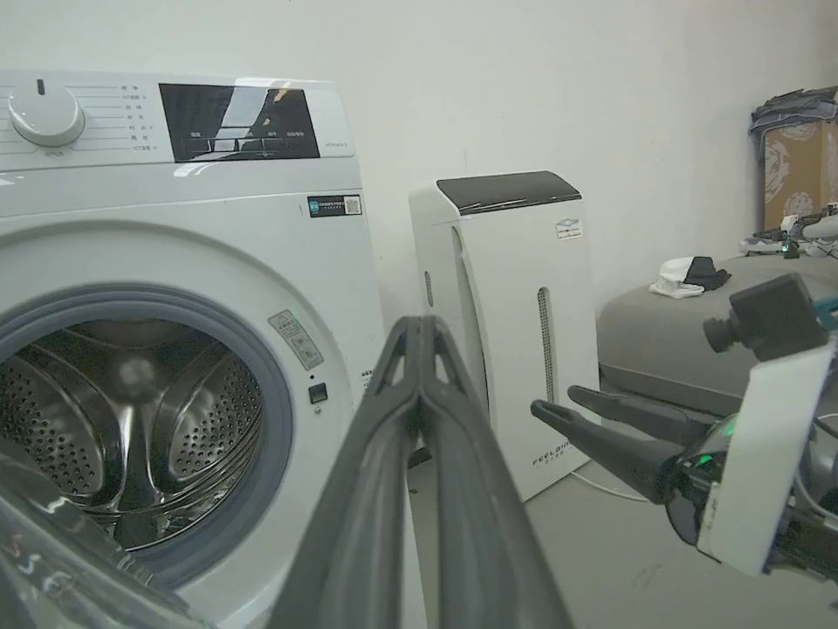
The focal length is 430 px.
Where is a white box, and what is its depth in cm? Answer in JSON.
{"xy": [518, 306], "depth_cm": 89.6}
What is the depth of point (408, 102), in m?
1.089
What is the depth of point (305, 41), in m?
0.948
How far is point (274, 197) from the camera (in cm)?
47.5
